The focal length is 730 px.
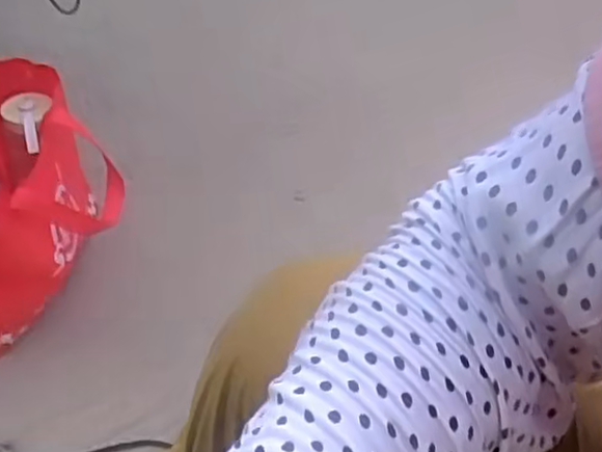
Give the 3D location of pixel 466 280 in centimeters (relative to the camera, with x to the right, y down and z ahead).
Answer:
(7.1, 2.3, 31.2)

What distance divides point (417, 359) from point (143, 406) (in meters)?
0.630

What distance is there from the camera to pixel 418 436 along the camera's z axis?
0.287 m

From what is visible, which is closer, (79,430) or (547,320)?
(547,320)

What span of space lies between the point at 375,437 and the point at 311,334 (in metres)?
0.056

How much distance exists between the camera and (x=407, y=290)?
0.311 metres

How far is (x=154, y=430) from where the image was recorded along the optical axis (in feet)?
2.786

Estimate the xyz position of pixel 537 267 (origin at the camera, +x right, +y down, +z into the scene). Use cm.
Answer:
(9.5, 1.7, 29.1)

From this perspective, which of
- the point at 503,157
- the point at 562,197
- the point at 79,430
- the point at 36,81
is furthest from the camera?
the point at 36,81

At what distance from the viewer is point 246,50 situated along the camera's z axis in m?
1.195

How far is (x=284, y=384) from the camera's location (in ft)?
1.004

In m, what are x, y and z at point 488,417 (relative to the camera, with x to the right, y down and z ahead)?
(0.078, 0.079, 0.304)

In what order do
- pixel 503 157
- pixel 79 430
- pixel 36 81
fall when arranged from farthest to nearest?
pixel 36 81
pixel 79 430
pixel 503 157

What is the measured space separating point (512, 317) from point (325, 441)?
3.76 inches

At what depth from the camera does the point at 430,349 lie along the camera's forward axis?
0.297 metres

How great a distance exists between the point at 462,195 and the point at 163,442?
0.625 metres

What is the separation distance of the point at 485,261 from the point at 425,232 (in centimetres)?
3.2

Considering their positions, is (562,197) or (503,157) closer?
(562,197)

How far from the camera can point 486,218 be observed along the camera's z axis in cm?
30.4

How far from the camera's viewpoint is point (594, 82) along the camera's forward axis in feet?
0.898

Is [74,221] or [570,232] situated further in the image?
[74,221]

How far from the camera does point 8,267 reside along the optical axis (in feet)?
2.827

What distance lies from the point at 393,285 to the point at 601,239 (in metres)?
0.087
